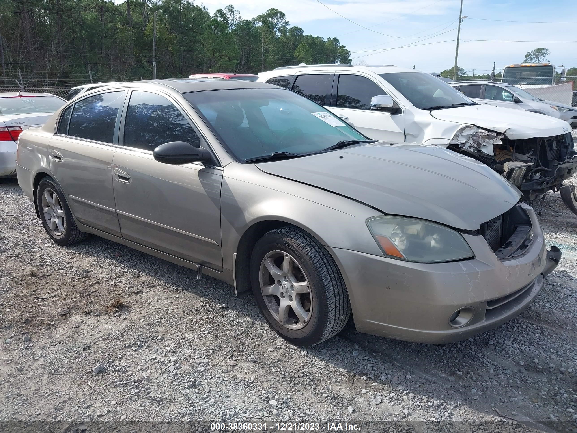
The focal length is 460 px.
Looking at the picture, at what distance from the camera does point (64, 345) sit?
9.92ft

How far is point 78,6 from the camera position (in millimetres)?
47469

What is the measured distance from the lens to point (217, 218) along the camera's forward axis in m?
3.11

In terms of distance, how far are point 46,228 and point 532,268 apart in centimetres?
462

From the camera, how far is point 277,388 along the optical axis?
2568mm

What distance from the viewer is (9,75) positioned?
32250mm

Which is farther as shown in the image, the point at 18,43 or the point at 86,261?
the point at 18,43

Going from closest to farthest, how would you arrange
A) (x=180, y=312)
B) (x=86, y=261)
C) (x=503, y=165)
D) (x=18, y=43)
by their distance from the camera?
(x=180, y=312) → (x=86, y=261) → (x=503, y=165) → (x=18, y=43)

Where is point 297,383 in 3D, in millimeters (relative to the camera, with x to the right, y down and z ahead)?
(50, 937, 2605)

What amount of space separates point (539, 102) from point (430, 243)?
13.3 metres

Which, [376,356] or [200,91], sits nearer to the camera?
[376,356]

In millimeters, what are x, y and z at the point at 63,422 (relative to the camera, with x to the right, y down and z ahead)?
(-1130, 1032, 2326)

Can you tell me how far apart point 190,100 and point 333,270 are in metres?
1.75

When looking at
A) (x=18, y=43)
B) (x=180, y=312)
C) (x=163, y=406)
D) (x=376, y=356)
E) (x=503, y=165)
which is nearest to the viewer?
(x=163, y=406)

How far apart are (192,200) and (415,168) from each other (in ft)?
5.04

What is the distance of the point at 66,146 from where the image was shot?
4.34m

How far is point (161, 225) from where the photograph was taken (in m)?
3.50

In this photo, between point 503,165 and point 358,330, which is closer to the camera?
point 358,330

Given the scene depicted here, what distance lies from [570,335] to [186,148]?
9.18 feet

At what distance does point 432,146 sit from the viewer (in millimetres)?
4141

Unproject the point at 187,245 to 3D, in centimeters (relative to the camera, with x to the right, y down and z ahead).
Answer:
(-74, 22, 339)

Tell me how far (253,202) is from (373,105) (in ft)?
12.3

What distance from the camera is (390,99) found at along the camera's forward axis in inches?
239
